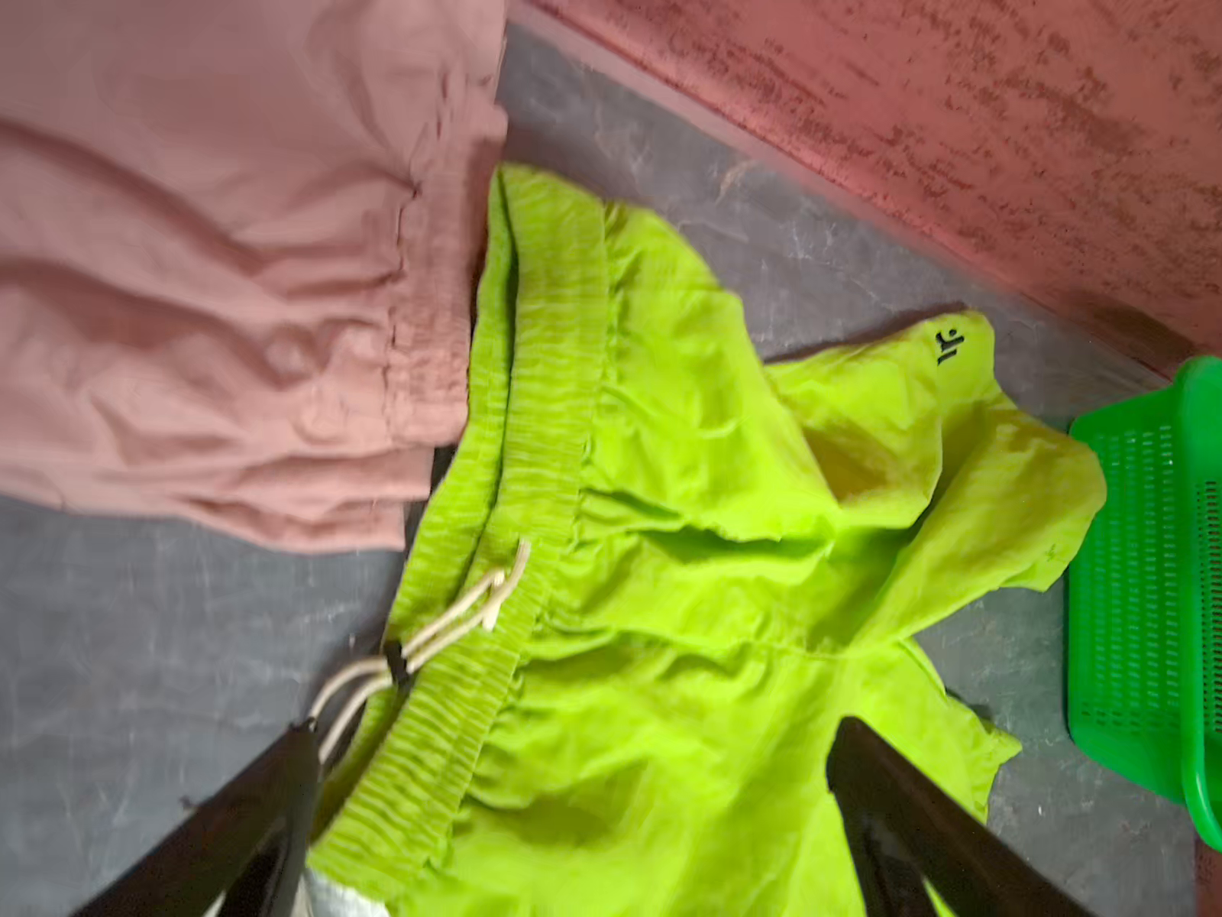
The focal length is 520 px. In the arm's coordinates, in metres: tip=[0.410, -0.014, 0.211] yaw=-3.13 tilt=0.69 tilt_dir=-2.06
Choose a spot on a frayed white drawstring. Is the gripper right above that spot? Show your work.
Frayed white drawstring: pixel (455, 622)
Spot straight below the gripper: (433, 604)
Error right in the picture ~ 0.011 m
Error up in the picture ~ -0.008 m
Picture right, in the arm's axes = (cos(yaw), sin(yaw)) = (cos(-3.13), sin(-3.13)) = (-1.000, -0.012)
Picture up, in the arm's axes = (-sin(yaw), cos(yaw)) = (0.012, -1.000)
Move = error right * picture right + error up * picture up = 0.011 * (-1.000, -0.012) + (-0.008) * (0.012, -1.000) = (-0.011, 0.008) m
Goal = tip + move = (0.410, -0.014) + (-0.011, 0.008) = (0.399, -0.006) m
Distance to move = sqrt((-0.011)**2 + 0.008**2) = 0.014 m
Lined up (within 0.02 m)? 0.014 < 0.02, so yes
